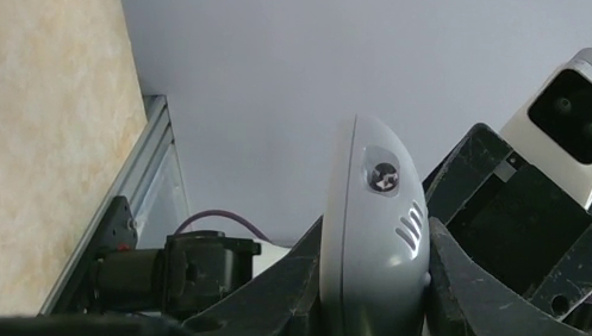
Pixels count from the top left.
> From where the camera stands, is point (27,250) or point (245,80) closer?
Point (27,250)
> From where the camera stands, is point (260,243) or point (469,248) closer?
Point (469,248)
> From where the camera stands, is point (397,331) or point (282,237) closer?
Point (397,331)
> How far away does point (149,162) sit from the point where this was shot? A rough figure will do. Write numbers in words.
Seventy-one centimetres
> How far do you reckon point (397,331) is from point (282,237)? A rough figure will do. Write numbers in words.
Eighty-three centimetres
